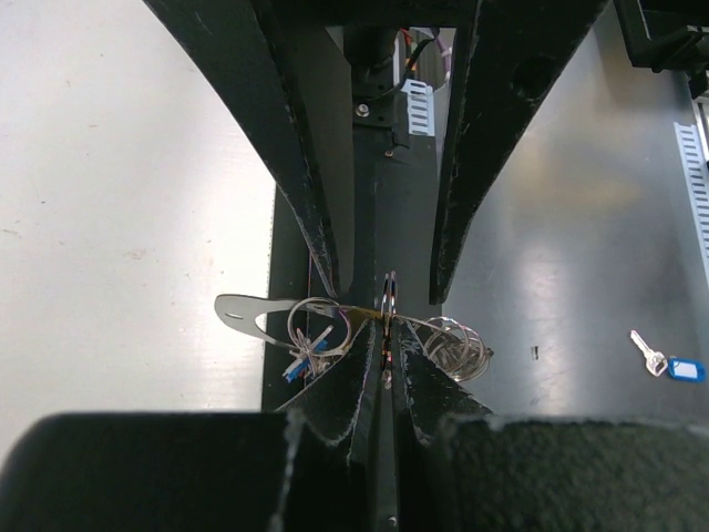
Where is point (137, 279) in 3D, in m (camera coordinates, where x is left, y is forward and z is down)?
(0.185, 0.430, 0.012)

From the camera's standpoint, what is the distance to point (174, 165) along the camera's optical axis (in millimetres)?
466

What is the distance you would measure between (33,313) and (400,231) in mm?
323

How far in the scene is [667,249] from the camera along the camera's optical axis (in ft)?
1.762

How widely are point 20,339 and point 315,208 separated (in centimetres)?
38.7

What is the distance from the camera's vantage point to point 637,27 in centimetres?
57.7

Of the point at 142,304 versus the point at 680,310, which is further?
the point at 680,310

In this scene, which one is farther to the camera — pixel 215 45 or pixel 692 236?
pixel 692 236

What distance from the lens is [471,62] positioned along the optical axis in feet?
0.267

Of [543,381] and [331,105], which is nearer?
[331,105]

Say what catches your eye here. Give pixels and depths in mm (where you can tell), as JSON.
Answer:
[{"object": "keyring", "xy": [388, 299]}, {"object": "grey metal shelf", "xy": [585, 266], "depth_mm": 510}, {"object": "blue tag", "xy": [686, 370], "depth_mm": 488}]

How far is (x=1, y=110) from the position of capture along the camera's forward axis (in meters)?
0.455

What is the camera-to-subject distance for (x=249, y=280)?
44.5 centimetres

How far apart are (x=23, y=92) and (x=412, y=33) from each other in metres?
0.395

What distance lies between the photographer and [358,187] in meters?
0.492

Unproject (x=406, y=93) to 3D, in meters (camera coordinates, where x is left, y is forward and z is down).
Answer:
(-0.058, 0.535, -0.192)

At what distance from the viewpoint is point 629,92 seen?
1.965 ft

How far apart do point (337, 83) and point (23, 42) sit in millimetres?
496
